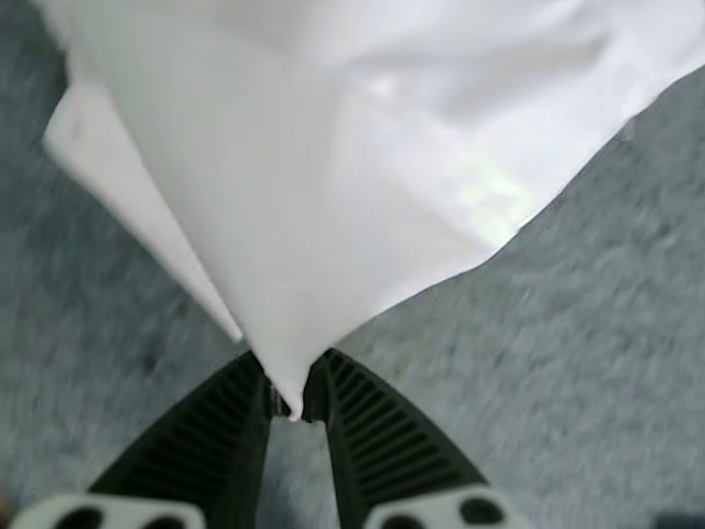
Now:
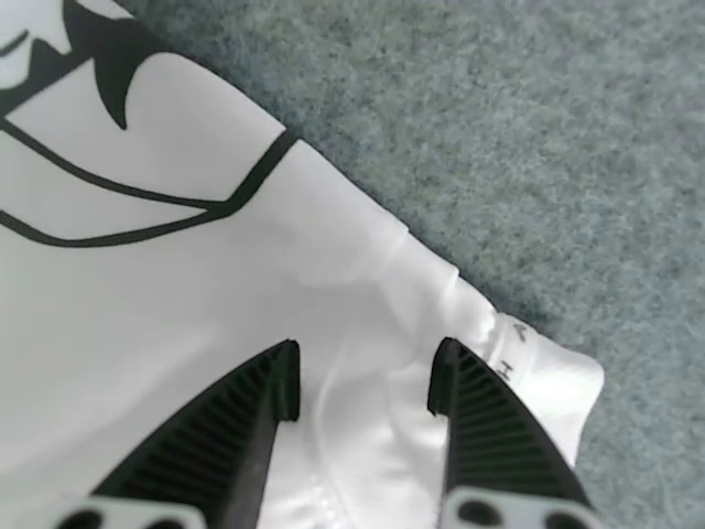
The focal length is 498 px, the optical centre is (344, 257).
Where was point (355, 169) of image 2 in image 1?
out of view
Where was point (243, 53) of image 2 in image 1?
out of view
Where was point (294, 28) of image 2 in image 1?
out of view
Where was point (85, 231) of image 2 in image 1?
out of view
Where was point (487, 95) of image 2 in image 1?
out of view
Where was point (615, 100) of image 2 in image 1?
out of view
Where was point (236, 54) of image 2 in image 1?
out of view
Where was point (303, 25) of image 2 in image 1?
out of view
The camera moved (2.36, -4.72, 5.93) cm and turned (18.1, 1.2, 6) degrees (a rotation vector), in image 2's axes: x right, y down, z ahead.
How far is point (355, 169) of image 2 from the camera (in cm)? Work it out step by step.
In image 1: out of view, so can't triangulate
Estimated depth ≈ 14.3 cm
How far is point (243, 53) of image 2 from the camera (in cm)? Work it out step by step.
In image 1: out of view, so can't triangulate
Estimated depth ≈ 14.3 cm
